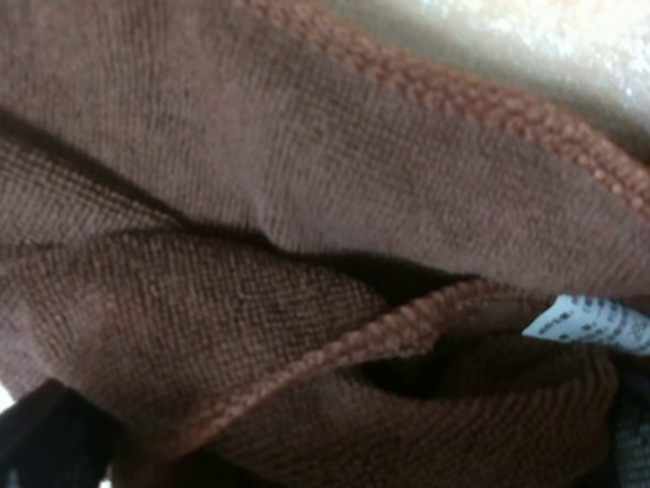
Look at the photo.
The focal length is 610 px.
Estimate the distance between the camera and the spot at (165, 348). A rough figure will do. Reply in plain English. Approximately 9 centimeters.
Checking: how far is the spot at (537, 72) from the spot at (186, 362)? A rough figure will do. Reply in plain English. The distance is about 7 centimeters.
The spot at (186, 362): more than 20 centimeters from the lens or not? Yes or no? no
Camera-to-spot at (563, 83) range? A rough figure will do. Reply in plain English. About 9 centimeters.
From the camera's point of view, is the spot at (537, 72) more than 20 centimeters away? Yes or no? no
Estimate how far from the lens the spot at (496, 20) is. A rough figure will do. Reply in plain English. It's roughly 9 centimeters from the lens.
